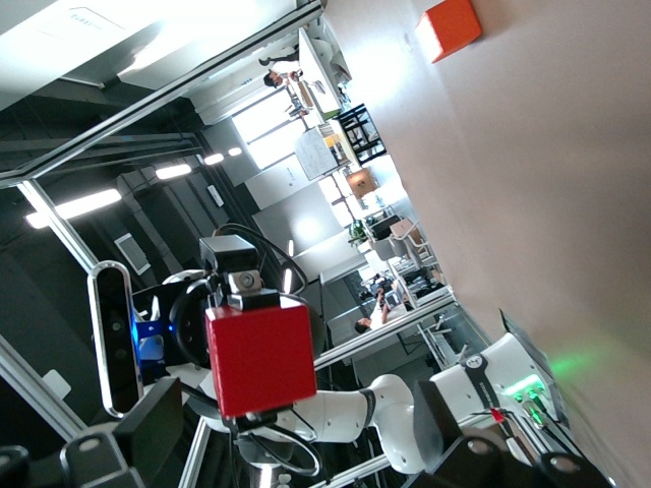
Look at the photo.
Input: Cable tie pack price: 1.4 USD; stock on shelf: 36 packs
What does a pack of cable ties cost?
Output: 1.4 USD
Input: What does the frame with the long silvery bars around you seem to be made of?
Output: Metal, probably aluminium
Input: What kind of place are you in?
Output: You're in an indoor workspace that looks like a lab or office, with desks and people in the background.
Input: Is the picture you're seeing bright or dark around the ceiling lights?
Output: Dark ceiling, bright lights
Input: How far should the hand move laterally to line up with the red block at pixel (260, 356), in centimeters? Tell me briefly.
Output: It comes to 3.0 cm left.
